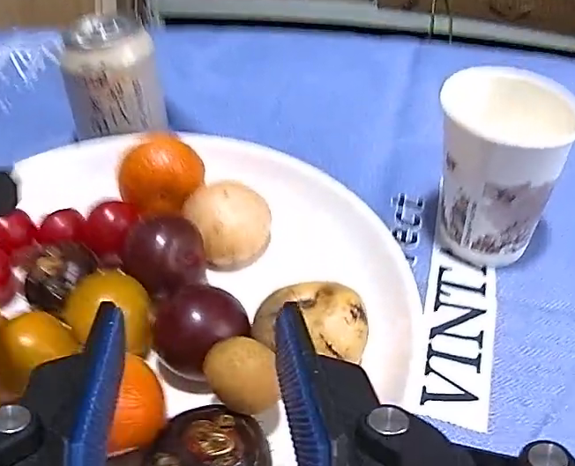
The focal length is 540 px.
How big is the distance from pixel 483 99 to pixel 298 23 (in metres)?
1.102

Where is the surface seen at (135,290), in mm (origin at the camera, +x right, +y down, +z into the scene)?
(-62, 24, 217)

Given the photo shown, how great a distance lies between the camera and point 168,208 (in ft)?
0.896

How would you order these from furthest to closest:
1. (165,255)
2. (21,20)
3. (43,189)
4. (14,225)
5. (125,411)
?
(21,20) → (43,189) → (14,225) → (165,255) → (125,411)

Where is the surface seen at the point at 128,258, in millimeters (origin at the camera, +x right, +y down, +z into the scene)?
(-70, 12, 234)

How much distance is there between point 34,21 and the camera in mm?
1216

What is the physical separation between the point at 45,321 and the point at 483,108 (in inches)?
9.14

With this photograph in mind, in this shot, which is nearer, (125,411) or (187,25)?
(125,411)

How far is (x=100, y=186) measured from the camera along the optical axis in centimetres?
30.0

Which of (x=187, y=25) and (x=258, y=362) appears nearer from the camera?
(x=258, y=362)

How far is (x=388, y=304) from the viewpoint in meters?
0.227

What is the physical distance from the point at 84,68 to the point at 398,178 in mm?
207

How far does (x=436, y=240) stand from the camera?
0.294 m

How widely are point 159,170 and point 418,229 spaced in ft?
0.480

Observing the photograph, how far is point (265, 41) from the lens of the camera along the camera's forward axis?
18.79 inches

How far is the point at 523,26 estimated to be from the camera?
3.570 ft

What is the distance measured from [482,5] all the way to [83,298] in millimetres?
1149

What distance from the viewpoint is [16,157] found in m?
0.364

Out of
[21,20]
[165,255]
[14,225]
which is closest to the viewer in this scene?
[165,255]

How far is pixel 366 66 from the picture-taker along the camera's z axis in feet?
1.434

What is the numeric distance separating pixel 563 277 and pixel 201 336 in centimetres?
19.4

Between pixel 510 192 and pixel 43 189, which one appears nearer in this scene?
pixel 510 192

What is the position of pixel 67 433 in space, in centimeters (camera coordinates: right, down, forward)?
(-3.2, 3.1, 7.3)
